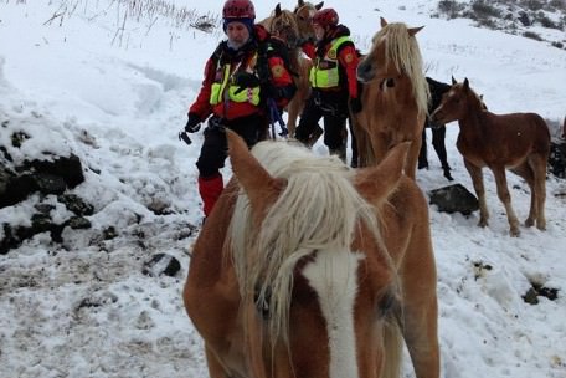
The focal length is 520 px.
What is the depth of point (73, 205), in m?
5.182
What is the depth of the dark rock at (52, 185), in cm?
513.7
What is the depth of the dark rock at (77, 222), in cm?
499.4
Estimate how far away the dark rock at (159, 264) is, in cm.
458.6
